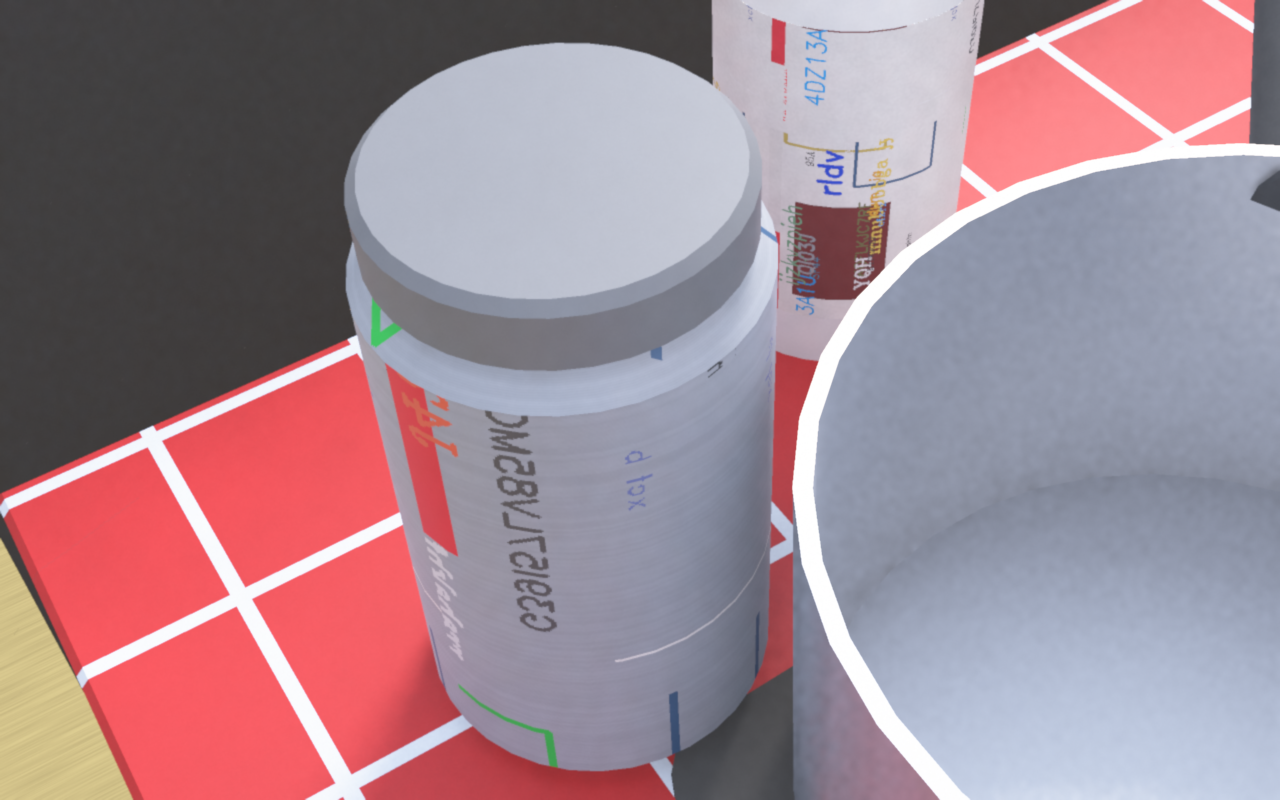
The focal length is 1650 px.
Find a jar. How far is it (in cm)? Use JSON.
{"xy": [575, 391], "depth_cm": 25.0}
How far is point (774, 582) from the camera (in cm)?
36.7
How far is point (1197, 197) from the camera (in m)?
0.317
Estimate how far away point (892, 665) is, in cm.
34.5
